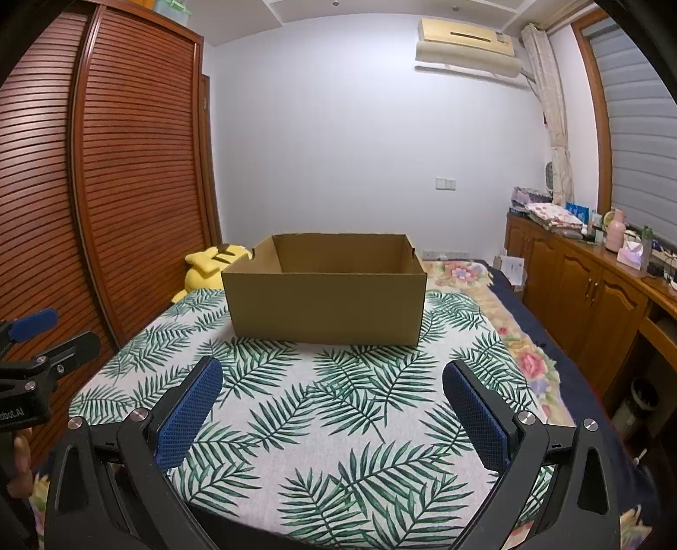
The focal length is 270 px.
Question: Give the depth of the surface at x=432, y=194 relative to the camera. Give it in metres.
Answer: 1.977 metres

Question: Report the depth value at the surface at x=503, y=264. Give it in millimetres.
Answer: 1815 millimetres

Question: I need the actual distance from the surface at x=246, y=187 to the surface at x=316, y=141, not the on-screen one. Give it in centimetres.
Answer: 71.9 centimetres

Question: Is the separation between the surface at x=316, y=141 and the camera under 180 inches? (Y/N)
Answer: Y

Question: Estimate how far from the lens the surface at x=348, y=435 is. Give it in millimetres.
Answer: 252 millimetres

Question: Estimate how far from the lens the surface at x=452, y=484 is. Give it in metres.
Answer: 0.179 metres

